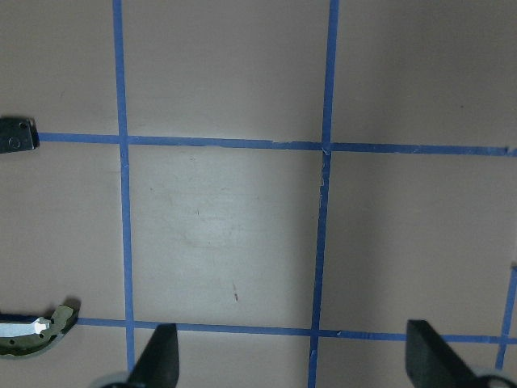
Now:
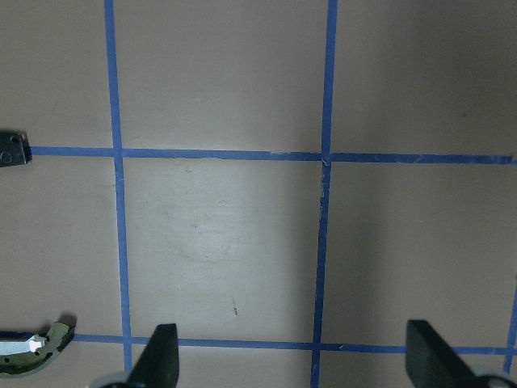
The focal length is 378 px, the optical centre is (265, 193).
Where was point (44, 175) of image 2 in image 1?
[51, 161]
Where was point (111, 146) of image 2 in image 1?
[117, 133]
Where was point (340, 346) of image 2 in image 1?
[338, 332]
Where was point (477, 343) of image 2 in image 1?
[471, 332]
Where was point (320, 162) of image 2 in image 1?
[320, 152]
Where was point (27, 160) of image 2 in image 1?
[35, 146]
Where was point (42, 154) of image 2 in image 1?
[49, 140]
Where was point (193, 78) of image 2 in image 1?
[198, 67]
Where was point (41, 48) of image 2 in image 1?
[50, 36]
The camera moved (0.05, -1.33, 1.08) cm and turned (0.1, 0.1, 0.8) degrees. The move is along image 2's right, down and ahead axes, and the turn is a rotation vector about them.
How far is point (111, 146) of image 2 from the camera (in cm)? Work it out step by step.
Same point in image 1: (117, 133)
Lens distortion: small
Without the rotation = (117, 133) rotated by (-0.1, -0.1, -0.8) degrees = (115, 136)
Disparity in y = 136 - 146 = -10 px
Pixels from centre = 136 - 193 = -57 px
Depth = (focal length * move down - pixels from centre * move ahead) / disparity = (378 * (-1.33) - (-57) * 1.08) / (-10) = (-502.74 - (-61.56)) / (-10) = -441.18 / (-10) = 44.1 cm
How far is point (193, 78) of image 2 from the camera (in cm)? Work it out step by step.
Same point in image 1: (198, 67)
Lens distortion: small
Without the rotation = (198, 67) rotated by (-0.1, -0.1, -0.8) degrees = (196, 69)
Disparity in y = 69 - 78 = -9 px, too small to triangulate
Estimated depth ~ 41.5 cm
